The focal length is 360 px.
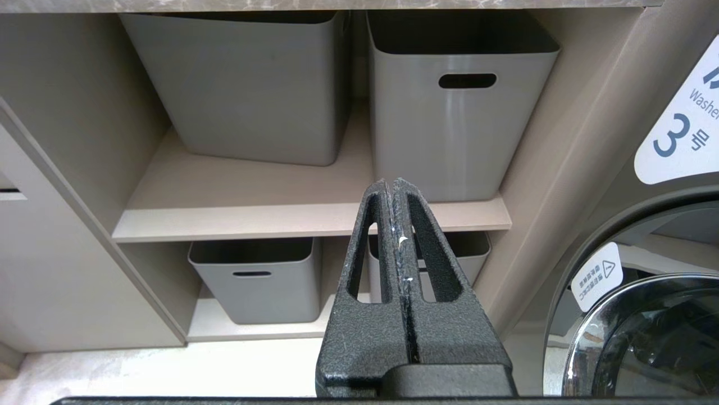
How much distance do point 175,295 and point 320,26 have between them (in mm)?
689

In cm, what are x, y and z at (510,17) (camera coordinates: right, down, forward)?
(25.9, -31.7, 61.1)

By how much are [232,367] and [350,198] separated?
0.555m

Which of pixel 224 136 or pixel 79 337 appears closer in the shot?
pixel 224 136

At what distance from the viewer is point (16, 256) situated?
626 millimetres

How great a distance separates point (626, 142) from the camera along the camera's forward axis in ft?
1.395

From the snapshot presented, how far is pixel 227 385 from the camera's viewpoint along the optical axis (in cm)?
87.7

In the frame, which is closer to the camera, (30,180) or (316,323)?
(30,180)

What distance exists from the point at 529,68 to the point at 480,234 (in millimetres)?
403

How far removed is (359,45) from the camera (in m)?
0.806

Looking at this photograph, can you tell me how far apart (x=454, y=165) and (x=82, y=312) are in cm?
82.8

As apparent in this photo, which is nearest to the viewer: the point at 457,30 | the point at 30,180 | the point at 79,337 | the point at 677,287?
the point at 677,287

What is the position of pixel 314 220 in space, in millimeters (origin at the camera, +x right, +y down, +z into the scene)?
(-82, 32, 666)

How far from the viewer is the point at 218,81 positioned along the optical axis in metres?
0.627

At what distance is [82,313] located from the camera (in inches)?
30.47

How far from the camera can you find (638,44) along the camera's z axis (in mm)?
373

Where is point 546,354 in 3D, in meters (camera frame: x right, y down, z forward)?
(0.284, 0.228, 0.539)

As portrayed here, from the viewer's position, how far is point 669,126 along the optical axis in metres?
0.335

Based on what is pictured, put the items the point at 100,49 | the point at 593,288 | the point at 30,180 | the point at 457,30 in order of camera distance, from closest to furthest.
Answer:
the point at 593,288 → the point at 30,180 → the point at 100,49 → the point at 457,30

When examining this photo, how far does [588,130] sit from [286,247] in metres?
0.720

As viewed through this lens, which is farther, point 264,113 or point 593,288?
point 264,113

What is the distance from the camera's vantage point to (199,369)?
900 millimetres

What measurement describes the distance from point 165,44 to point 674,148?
2.268ft
